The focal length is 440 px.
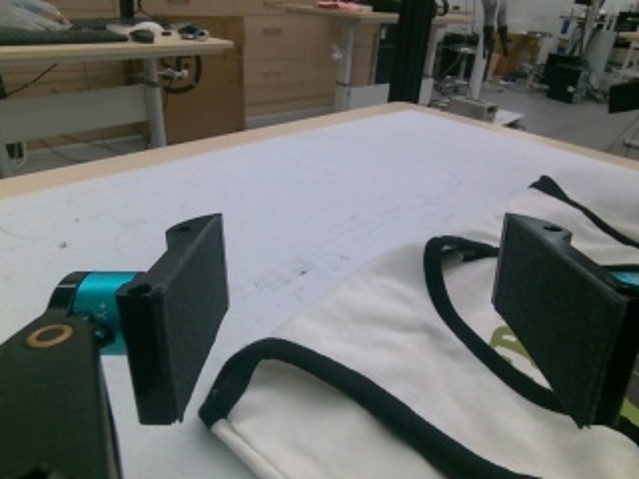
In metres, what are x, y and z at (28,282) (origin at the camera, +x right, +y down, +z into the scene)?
(-0.159, 0.023, 0.237)

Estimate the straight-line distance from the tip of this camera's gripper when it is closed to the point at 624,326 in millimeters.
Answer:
58

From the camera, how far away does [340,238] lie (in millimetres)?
300

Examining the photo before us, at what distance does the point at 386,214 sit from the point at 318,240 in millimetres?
70

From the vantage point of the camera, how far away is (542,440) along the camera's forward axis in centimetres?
16.7

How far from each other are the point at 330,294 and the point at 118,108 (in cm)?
184.5

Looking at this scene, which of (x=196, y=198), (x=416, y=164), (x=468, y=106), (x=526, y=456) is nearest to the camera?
(x=526, y=456)

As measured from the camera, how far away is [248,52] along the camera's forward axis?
8.888ft

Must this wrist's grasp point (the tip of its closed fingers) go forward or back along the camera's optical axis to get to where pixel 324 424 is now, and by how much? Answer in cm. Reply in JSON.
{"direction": "forward", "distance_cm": 5.8}

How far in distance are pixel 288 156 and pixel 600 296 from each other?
1.251 ft

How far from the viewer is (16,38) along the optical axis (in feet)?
3.81

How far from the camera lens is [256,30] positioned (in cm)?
268.4

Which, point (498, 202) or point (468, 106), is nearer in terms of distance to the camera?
point (498, 202)

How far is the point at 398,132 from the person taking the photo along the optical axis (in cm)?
53.7

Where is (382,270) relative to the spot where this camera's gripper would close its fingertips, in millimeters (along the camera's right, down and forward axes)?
(23, 15, 126)

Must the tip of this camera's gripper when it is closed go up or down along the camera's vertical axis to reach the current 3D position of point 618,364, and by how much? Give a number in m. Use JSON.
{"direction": "down", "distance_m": 0.019}

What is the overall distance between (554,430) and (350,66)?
2184 millimetres

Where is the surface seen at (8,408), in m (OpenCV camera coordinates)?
(-0.038, 0.020, 0.052)

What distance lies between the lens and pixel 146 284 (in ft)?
0.25

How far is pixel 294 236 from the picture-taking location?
298 mm

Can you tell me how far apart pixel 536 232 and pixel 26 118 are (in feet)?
6.14

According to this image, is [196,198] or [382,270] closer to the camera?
[382,270]

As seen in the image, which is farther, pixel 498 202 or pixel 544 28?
pixel 544 28

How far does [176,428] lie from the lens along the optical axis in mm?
167

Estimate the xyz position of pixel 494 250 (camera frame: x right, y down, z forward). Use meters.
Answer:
(0.109, 0.007, 0.269)

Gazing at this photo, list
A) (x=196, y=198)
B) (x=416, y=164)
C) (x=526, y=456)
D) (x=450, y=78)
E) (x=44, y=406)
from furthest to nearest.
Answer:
1. (x=450, y=78)
2. (x=416, y=164)
3. (x=196, y=198)
4. (x=526, y=456)
5. (x=44, y=406)

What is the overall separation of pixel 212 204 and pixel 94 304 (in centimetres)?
26.1
